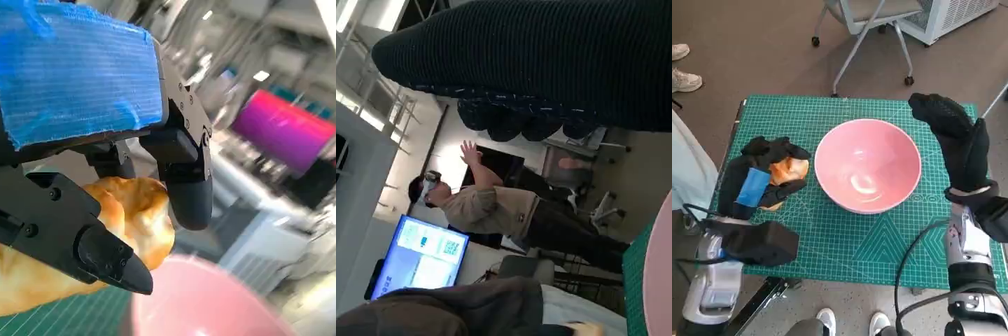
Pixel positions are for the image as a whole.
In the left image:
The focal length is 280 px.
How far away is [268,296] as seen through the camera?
6.745 ft

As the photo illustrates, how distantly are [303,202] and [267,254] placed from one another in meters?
0.433

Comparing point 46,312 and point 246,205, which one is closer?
point 46,312

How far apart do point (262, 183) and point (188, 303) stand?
150.0 cm

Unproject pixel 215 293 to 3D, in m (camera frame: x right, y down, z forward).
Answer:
(0.050, 0.131, 0.285)

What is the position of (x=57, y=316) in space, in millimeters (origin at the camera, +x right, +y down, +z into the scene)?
(-101, 135, 246)

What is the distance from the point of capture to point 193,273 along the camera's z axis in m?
0.274

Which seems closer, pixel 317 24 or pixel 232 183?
pixel 232 183

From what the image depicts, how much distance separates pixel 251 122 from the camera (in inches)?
72.01

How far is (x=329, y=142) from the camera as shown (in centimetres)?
160.5

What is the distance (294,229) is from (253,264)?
0.310 meters

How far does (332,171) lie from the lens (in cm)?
171.0

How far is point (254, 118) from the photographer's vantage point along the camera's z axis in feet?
5.957

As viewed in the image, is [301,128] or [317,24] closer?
[301,128]

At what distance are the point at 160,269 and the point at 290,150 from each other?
1.655 meters

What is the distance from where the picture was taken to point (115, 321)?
279mm

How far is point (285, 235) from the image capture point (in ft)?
5.052

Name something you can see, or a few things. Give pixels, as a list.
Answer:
- bread (25, 259)
